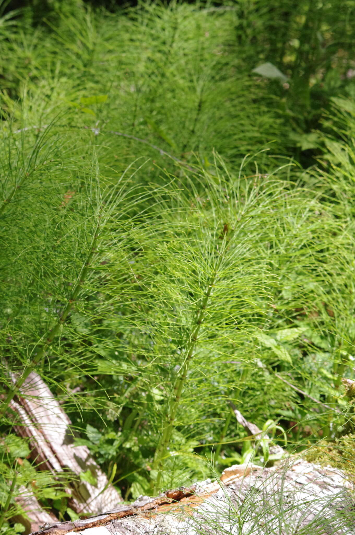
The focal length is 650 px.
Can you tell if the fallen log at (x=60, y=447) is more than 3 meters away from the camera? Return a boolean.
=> False
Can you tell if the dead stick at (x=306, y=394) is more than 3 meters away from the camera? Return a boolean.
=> False
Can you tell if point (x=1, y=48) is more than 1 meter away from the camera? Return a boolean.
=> True
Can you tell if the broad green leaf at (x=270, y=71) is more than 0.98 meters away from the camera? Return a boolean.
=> True
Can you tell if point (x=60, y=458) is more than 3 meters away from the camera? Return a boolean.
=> False
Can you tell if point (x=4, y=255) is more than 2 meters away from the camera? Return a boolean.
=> False
